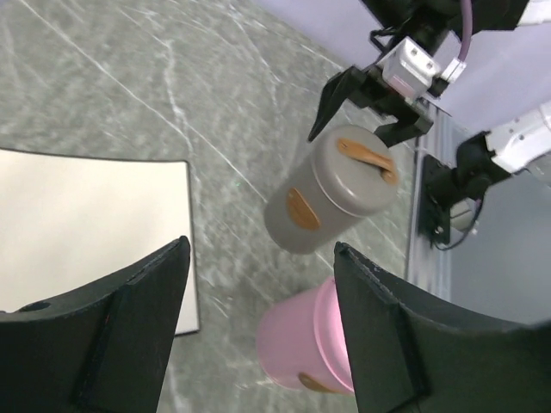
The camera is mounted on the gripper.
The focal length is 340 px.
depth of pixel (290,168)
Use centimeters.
54.2
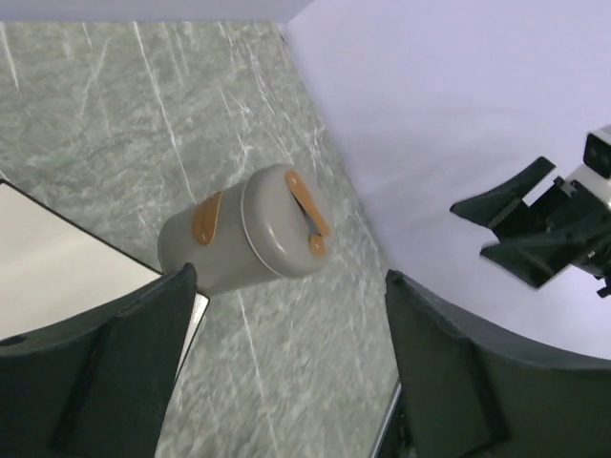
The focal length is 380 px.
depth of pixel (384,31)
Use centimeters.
66.9
